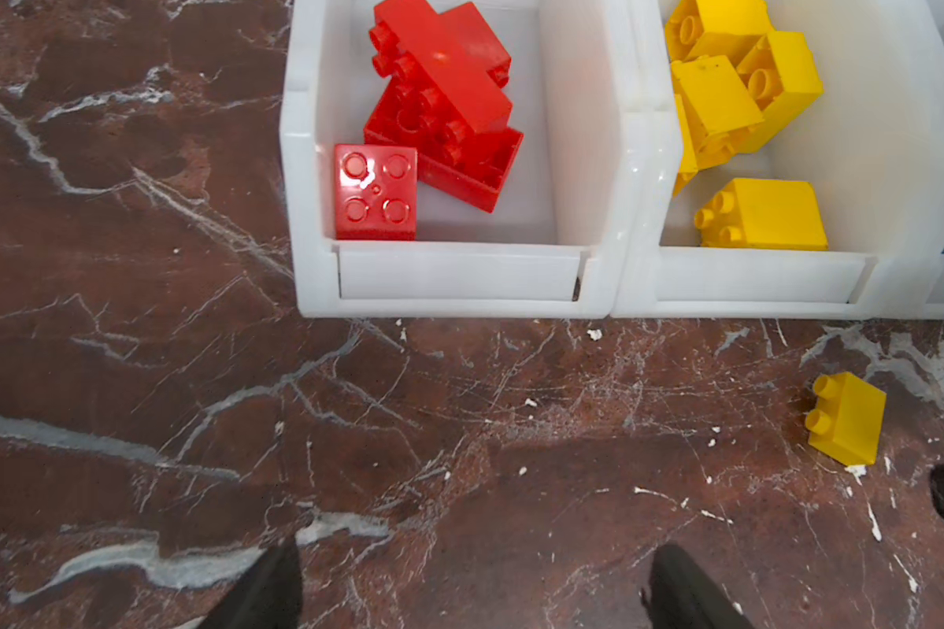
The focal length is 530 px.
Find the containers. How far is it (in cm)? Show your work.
Pixel: (457, 283)
Opposite edges: (288, 61), (636, 64)
Size in the image = sqrt((636 - 288)^2 + (64 - 61)^2) = 348 px
True size: about 11.9 cm
Depth = focal length * true size / size in the image = 530 * 11.9 / 348 = 18.1 cm
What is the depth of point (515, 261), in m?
0.199
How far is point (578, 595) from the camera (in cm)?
20.5
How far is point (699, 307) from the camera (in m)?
0.215
